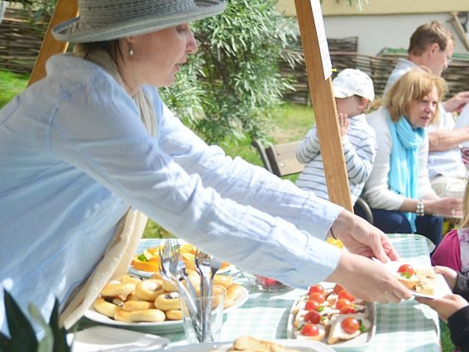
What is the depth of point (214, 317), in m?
1.860
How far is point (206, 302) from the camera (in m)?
1.851
